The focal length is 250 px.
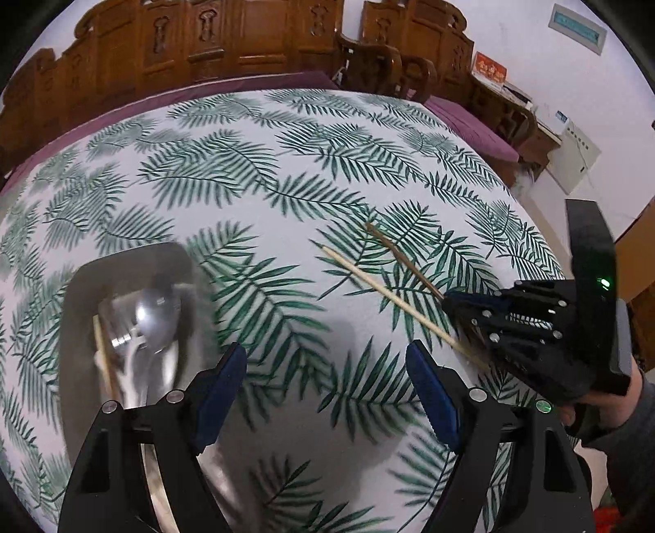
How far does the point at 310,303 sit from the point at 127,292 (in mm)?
160

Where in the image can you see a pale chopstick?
[102,357]

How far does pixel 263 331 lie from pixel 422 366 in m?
0.122

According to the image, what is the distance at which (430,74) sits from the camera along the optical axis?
1.706 ft

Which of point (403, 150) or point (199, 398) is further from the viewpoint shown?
point (403, 150)

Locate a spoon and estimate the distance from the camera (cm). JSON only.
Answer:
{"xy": [158, 316], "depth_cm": 13.8}

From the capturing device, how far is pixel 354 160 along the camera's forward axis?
0.315 metres

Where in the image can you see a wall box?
[577,156]

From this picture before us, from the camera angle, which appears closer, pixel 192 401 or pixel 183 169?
pixel 192 401

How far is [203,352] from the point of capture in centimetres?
16.5

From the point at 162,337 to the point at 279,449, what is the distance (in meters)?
0.109

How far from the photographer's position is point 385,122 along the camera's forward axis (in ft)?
1.332

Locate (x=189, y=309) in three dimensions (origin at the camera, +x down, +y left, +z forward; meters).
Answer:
(0.022, 0.098, 0.161)

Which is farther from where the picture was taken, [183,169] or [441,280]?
[183,169]

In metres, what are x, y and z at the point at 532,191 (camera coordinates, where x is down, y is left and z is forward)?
(-0.606, -1.419, 1.230)

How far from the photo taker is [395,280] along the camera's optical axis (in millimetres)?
224

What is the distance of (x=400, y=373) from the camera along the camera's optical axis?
0.595 ft

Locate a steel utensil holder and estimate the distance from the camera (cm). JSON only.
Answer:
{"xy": [123, 279], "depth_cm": 15.3}

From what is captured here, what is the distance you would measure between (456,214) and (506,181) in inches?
39.87

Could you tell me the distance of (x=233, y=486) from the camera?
11.8 cm

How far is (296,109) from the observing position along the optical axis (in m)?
0.386
